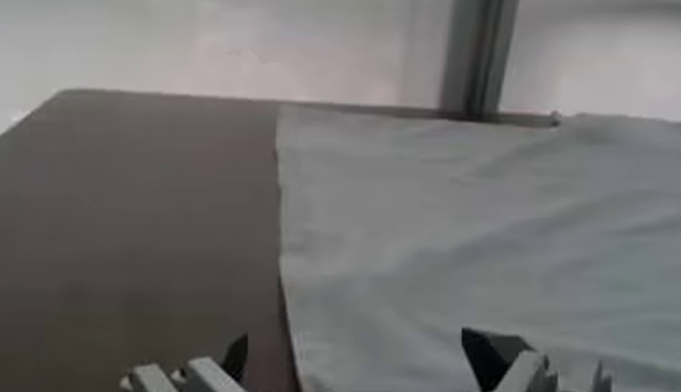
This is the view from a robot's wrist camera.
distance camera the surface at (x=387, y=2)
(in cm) Roughly 84.3cm.
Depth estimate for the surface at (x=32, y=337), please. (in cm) The camera is 27.7cm from the surface at (x=32, y=337).
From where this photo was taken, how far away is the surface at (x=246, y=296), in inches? Roughly 12.6in from the viewpoint.
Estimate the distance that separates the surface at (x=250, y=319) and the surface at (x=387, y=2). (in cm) I'd say 64.8cm.
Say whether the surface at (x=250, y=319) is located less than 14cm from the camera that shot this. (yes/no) no
